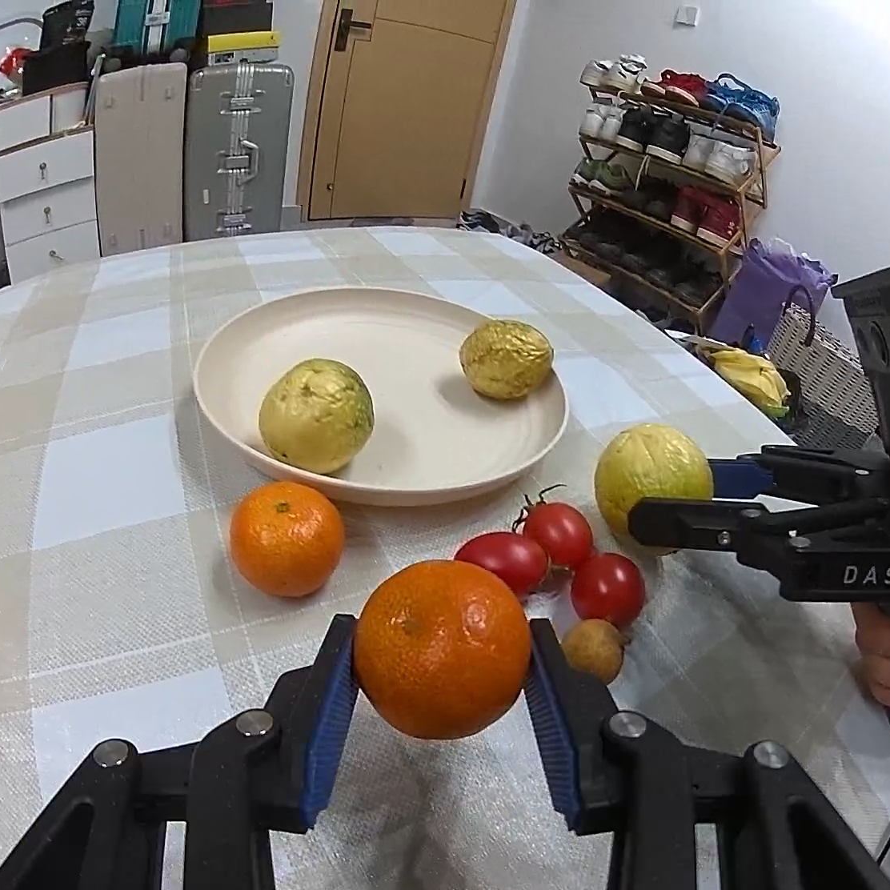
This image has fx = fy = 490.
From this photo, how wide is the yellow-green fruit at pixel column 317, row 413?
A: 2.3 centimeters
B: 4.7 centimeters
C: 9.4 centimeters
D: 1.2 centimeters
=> B
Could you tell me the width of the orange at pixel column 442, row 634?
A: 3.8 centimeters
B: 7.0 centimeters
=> A
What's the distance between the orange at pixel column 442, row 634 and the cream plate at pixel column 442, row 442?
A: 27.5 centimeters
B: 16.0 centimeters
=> B
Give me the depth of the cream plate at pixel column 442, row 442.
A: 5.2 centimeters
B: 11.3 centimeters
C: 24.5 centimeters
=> C
